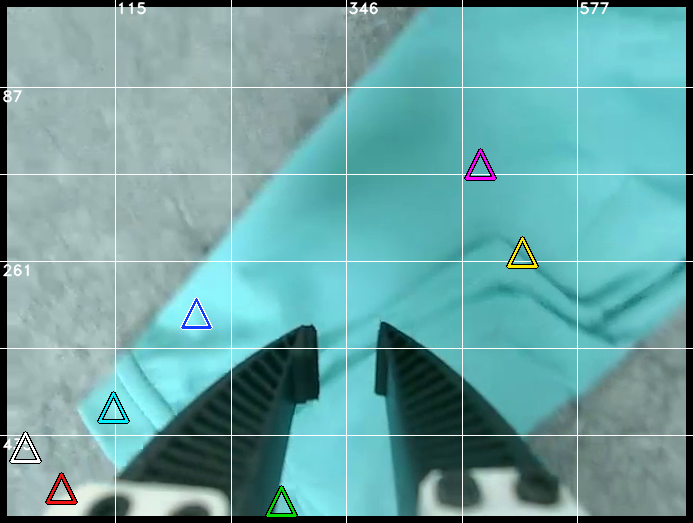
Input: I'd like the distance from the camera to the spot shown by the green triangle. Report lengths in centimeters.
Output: 20.5 centimetres.
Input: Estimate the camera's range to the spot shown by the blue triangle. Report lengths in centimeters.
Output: 20.4 centimetres.
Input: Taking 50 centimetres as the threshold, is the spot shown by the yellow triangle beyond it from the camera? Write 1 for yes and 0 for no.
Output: 0
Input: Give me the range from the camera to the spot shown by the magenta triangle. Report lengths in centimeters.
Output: 19.1 centimetres.
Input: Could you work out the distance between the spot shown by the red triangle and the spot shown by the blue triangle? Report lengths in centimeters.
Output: 10.1 centimetres.
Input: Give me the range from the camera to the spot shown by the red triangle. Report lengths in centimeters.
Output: 21.2 centimetres.
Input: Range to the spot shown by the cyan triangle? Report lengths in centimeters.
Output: 20.9 centimetres.
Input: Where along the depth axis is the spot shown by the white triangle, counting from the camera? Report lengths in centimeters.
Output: 21.3 centimetres.
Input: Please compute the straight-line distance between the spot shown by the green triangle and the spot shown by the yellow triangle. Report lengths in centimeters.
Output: 14.5 centimetres.
